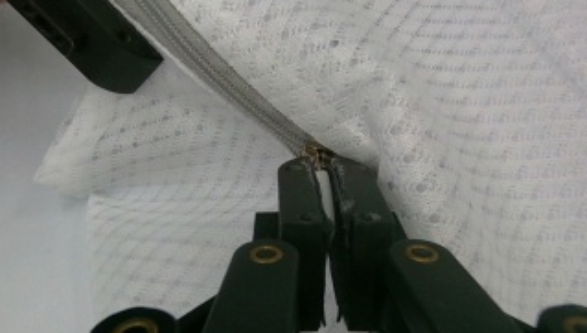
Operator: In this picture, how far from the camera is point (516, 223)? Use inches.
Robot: 4.3
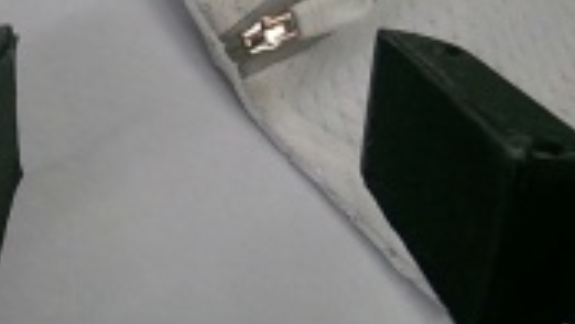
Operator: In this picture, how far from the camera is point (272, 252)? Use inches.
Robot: 6.4
